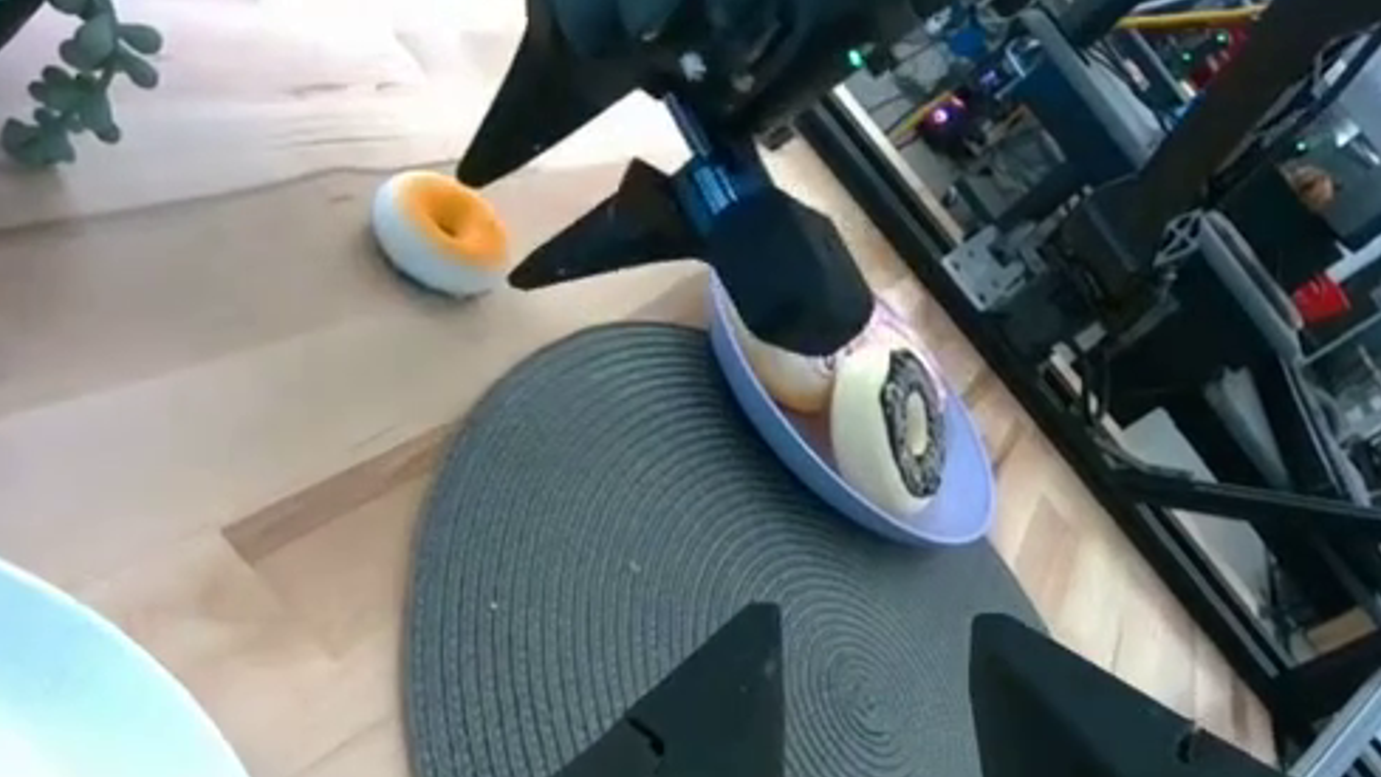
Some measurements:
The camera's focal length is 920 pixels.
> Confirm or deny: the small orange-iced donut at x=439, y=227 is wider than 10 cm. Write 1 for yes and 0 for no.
0
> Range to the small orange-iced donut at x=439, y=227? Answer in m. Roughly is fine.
I'd say 0.32 m.
